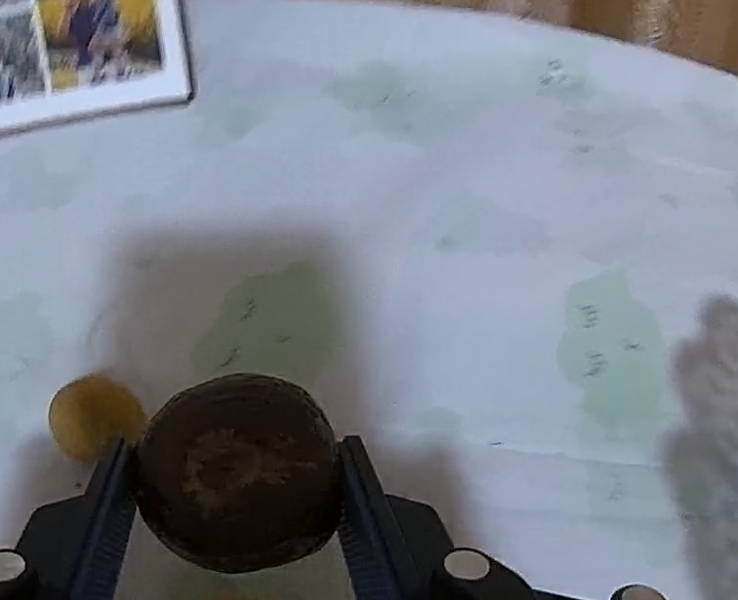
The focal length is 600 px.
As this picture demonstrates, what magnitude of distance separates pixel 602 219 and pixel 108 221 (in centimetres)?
21.5

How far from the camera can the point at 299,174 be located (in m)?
0.263

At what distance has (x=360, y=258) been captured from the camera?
0.226 meters

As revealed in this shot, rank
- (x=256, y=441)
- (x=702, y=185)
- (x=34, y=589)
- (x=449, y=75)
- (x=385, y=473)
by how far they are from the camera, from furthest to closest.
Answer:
(x=449, y=75) > (x=702, y=185) > (x=385, y=473) > (x=256, y=441) > (x=34, y=589)

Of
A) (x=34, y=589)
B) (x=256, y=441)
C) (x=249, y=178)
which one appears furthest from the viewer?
(x=249, y=178)

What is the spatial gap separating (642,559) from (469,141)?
0.682ft

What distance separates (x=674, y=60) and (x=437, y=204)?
0.829ft

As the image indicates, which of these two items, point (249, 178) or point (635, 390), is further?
point (249, 178)

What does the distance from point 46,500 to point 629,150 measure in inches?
12.16

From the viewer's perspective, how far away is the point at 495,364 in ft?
0.634

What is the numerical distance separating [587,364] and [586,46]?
0.853ft

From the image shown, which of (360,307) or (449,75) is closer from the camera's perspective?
(360,307)

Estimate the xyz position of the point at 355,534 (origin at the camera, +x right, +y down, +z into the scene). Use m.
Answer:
(-0.001, 0.040, 0.098)

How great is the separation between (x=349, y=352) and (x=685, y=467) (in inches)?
4.65

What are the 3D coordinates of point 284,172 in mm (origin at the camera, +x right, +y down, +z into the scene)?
(-37, -57, 264)

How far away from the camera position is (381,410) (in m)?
0.179

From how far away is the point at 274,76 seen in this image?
1.095 feet

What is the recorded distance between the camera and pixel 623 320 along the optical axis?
0.211 metres

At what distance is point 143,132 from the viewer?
0.947ft

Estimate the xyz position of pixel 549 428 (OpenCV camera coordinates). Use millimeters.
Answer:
(57, 39, 177)

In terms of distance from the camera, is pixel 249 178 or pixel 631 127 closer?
pixel 249 178

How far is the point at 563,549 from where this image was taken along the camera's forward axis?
149 mm

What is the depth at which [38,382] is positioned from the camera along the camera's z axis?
0.174 meters
